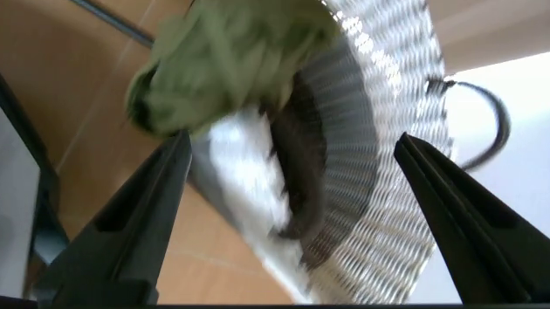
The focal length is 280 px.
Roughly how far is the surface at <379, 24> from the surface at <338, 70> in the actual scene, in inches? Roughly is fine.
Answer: 4 inches
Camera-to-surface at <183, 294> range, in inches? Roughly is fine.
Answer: 28 inches
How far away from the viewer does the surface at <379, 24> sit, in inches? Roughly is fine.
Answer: 16 inches
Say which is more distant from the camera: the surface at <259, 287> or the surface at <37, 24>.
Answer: the surface at <259, 287>
